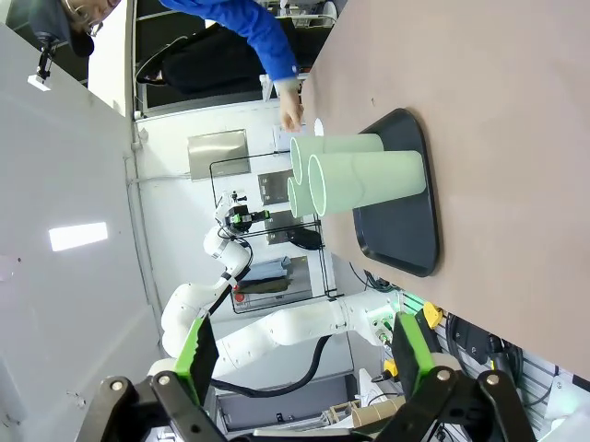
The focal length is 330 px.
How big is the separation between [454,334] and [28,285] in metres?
2.334

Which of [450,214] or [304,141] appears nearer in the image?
[450,214]

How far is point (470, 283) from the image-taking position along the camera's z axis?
38.9cm

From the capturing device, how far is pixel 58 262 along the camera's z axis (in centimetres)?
209.8

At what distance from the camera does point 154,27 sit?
3.893 meters

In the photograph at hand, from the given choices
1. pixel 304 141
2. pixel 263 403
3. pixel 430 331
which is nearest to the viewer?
pixel 304 141

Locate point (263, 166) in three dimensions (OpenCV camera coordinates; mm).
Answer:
(-456, -867, 4305)

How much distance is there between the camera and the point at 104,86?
356.9 cm

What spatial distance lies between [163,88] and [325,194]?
4.659 meters

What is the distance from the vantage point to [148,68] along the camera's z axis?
218.3 cm

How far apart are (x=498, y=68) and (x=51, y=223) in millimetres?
2747

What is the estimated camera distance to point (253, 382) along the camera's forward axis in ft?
14.524

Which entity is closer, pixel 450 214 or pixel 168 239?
pixel 450 214

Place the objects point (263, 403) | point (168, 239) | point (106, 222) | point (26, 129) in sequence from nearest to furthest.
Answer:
point (26, 129) < point (106, 222) < point (168, 239) < point (263, 403)

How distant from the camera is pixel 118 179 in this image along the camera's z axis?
3.564 metres

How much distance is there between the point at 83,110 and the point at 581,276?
3.666 meters

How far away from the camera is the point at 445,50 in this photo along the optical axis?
341mm

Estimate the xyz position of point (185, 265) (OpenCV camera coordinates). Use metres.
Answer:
(-1.487, 0.440, 4.255)

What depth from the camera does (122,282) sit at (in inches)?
129.32

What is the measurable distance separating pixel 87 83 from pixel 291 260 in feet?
12.176

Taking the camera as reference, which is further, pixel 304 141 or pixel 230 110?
pixel 230 110

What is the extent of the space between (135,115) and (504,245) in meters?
4.789

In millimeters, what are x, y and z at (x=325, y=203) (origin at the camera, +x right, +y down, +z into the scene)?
(35, -36, 425)
